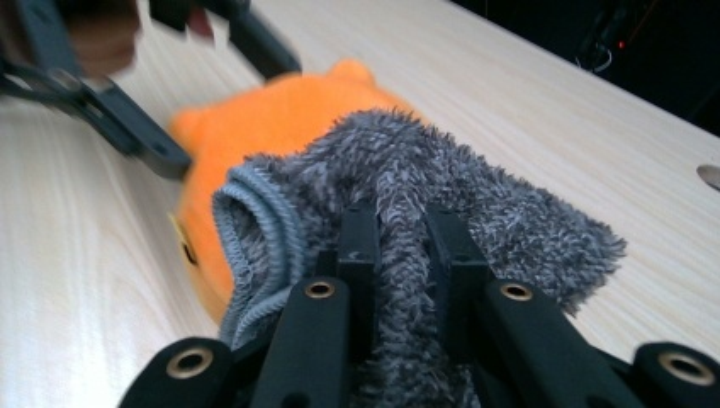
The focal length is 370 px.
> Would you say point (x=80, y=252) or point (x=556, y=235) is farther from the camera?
Point (x=80, y=252).
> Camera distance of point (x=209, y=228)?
Approximately 12 cm.
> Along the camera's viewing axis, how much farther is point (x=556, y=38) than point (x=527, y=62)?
Approximately 97 cm.
